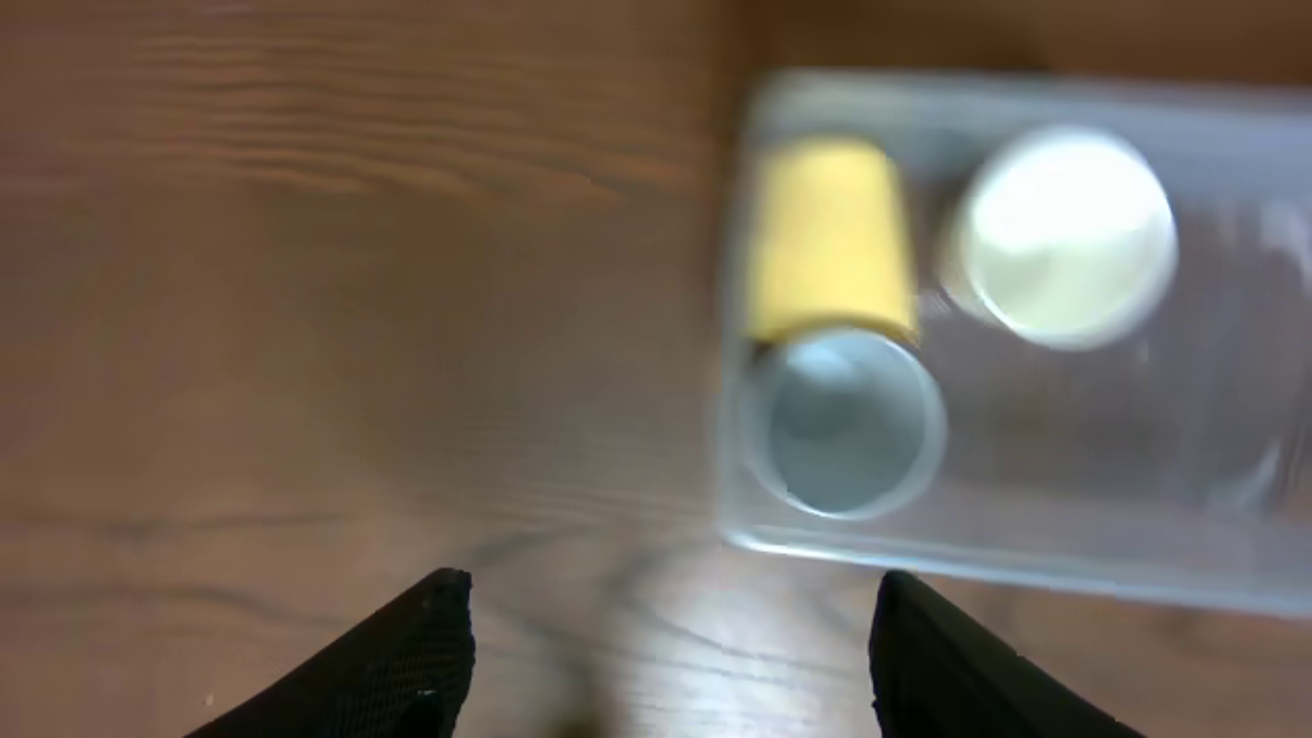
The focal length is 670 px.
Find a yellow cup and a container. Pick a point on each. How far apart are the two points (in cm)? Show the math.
Yellow cup: at (831, 277), depth ≈ 27.9 cm
Container: at (1118, 488), depth ≈ 35.7 cm
Offset in the image plane ≈ 20.4 cm
Depth offset = 35.7 − 27.9 = 7.8 cm
Straight-line distance = √(offset in the image plane² + depth offset²) = √(20.4² + 7.8²) = 21.8 cm
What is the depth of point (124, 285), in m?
0.376
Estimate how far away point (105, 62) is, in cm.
36.5
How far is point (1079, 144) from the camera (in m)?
0.260
